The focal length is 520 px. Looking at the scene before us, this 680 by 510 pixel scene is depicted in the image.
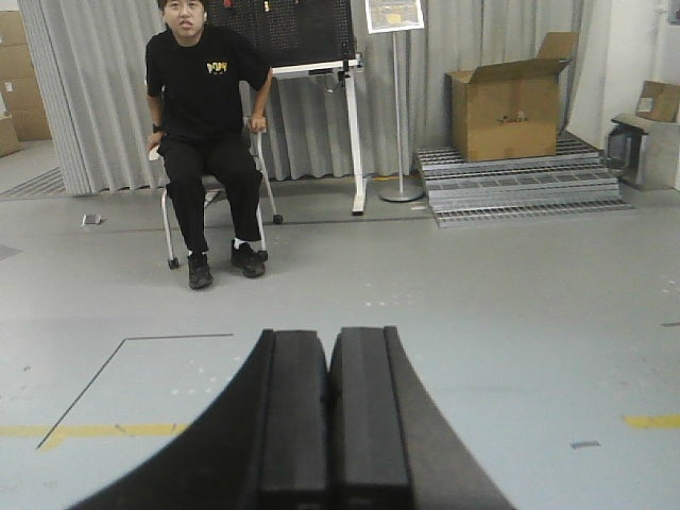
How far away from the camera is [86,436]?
1.479m

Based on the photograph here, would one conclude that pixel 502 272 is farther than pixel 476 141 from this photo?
No

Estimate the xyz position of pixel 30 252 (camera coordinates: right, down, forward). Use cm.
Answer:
(-164.5, 12.2, 292.3)

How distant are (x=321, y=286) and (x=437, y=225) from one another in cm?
82.5

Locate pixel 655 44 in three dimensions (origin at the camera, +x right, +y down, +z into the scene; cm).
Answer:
(188.0, -107.2, 303.7)

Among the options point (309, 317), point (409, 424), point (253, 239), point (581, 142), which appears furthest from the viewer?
point (581, 142)

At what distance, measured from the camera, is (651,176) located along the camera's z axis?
2.876 meters

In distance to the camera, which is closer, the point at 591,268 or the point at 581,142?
the point at 591,268

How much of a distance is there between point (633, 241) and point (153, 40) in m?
2.250

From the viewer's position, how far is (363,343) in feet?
0.358

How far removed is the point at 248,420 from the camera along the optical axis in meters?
0.087

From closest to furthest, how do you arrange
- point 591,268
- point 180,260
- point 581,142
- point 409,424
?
point 409,424 < point 591,268 < point 180,260 < point 581,142

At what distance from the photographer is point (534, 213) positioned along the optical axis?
2.696m

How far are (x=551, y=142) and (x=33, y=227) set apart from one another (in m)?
3.146

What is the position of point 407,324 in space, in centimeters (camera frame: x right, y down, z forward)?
(28.2, 33.5, 186.1)

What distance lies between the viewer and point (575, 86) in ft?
10.964

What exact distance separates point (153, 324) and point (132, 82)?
2194mm

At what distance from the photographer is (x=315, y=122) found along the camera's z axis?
350.0 centimetres

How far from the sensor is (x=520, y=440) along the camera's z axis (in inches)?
51.83

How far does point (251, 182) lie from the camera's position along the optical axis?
89.51 inches

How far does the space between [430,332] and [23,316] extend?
1.673 m

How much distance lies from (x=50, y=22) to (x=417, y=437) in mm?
4119

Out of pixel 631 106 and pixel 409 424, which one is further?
pixel 631 106
